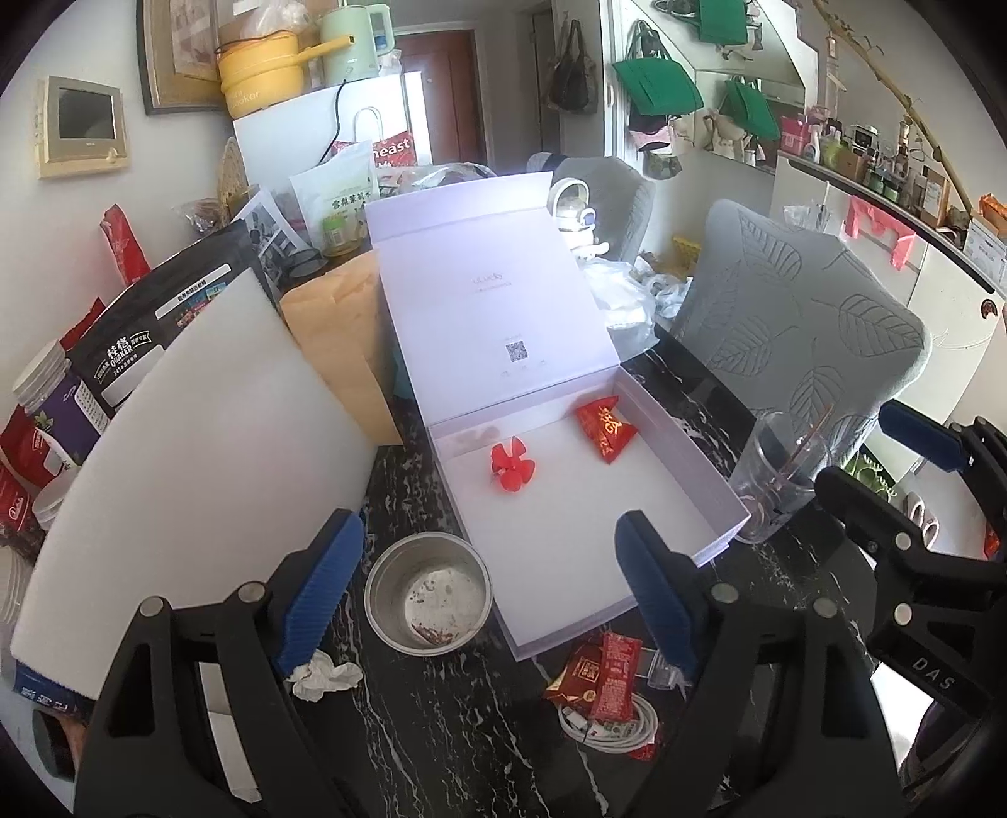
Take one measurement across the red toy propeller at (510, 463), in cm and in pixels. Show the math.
Actual size ≈ 5.0 cm
Endpoints: (498, 443), (524, 486)
Apparent size = √((524 − 498)² + (486 − 443)²) = 50 px
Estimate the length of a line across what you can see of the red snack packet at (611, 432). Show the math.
Actual size ≈ 6.2 cm
Endpoints: (591, 401), (622, 450)
Apparent size = √((622 − 591)² + (450 − 401)²) = 58 px
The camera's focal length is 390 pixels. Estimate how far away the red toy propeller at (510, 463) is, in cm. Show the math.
Depth = focal length × actual size / apparent size = 390 × 5.0 / 50 = 39.0 cm
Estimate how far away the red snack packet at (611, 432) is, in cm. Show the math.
Depth = focal length × actual size / apparent size = 390 × 6.2 / 58 = 41.7 cm
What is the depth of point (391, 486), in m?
0.391
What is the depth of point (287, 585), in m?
0.072
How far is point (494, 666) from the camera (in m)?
0.256
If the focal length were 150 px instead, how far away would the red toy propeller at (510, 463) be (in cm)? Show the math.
Depth = focal length × actual size / apparent size = 150 × 5.0 / 50 = 15.0 cm
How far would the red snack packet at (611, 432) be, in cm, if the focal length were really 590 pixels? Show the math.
Depth = focal length × actual size / apparent size = 590 × 6.2 / 58 = 63.1 cm
